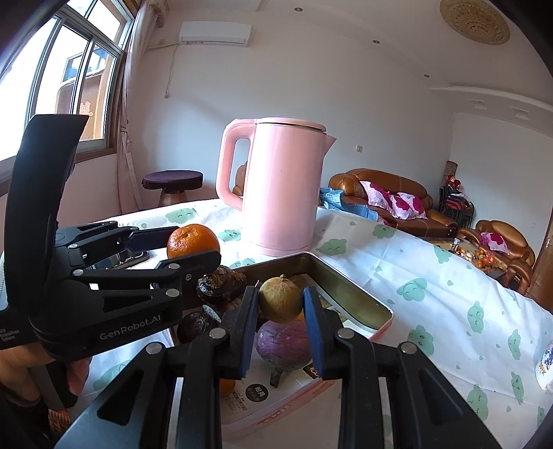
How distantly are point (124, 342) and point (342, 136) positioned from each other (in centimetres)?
293.7

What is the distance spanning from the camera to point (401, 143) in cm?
275.2

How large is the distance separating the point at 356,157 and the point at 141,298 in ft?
10.03

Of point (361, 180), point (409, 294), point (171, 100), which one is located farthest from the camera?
point (361, 180)

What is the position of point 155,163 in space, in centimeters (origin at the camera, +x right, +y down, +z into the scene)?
(-140.9, -84.2, 200.8)

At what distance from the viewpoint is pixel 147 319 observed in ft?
0.26

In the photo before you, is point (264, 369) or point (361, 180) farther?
point (361, 180)

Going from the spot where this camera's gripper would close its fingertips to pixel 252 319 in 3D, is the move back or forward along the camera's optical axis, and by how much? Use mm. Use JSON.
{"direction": "back", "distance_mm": 34}

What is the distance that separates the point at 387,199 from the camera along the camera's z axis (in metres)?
2.27

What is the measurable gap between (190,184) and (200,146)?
0.63 m

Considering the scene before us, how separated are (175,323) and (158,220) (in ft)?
1.14

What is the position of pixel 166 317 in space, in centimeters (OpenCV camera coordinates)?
(-5.5, 3.9, 8.8)

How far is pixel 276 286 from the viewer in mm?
117

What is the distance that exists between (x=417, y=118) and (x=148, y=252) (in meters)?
4.06

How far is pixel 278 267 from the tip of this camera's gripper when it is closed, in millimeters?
139

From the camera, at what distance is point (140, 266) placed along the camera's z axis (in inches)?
10.66

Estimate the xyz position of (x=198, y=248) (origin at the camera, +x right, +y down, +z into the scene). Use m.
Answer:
(-0.062, 0.008, 0.155)

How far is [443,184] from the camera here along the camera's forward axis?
3.18 meters

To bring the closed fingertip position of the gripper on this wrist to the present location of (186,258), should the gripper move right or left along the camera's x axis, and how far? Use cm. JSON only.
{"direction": "left", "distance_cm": 6.2}

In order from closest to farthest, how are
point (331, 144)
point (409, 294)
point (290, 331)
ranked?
point (290, 331)
point (409, 294)
point (331, 144)

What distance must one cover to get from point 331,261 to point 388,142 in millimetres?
3190

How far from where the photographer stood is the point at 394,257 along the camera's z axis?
0.35 meters

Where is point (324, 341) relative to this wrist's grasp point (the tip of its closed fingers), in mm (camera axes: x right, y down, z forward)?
(16, 2, -58)

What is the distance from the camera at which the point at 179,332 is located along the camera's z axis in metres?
0.17

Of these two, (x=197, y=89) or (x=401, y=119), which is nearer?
(x=197, y=89)

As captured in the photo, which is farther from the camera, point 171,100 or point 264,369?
point 171,100

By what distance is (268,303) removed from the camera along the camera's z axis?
11.3cm
